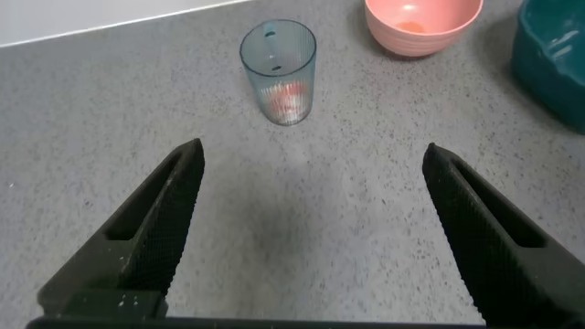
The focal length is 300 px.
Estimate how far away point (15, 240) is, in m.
0.369
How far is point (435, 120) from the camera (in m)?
0.387
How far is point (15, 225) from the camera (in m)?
0.378
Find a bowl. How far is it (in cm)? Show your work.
Pixel: (407, 33)
Endpoints: (369, 28), (465, 28)
Span in pixels = 465 - 369 = 96 px
Real span ≈ 11.5 cm
Depth = focal length · real span / span in pixels = 300 · 11.5 / 96 = 35.9 cm
